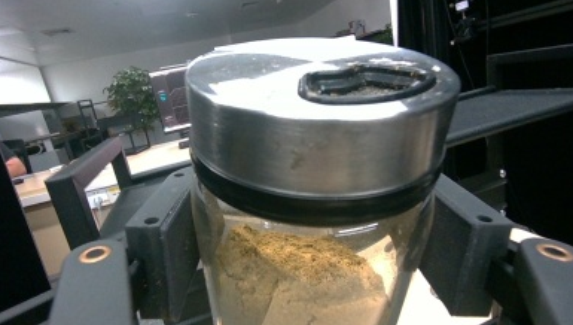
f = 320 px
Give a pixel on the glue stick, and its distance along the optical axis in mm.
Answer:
I can't tell, because I don't see any glue stick.
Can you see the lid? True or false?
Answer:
true
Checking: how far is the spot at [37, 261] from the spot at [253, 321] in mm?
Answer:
1400 mm or so.
